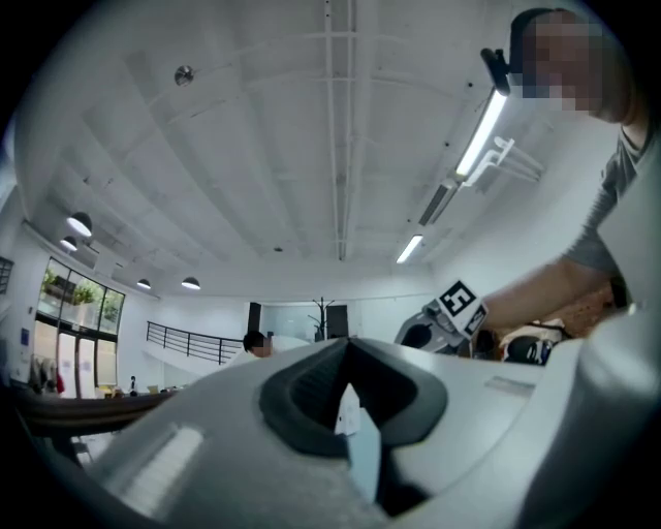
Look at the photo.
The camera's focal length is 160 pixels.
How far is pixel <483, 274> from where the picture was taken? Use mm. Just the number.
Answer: 2704
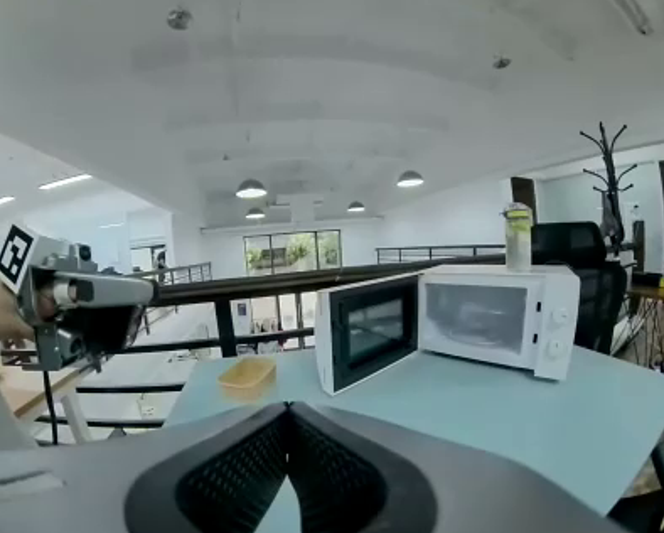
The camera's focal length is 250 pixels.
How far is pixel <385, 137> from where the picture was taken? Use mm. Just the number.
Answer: 5396
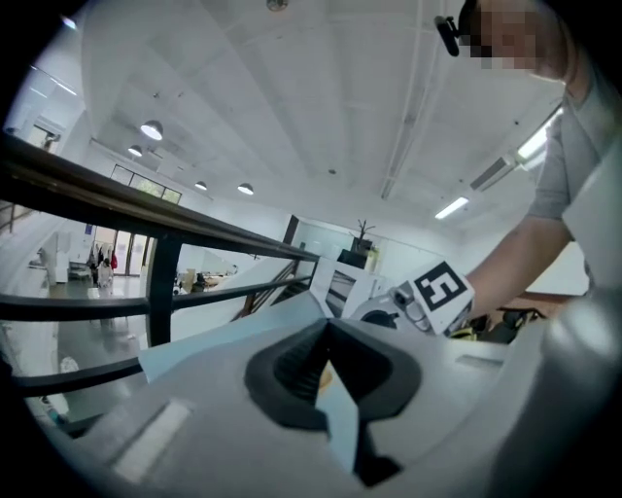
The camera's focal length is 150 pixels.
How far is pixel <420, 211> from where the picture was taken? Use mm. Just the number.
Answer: 4145
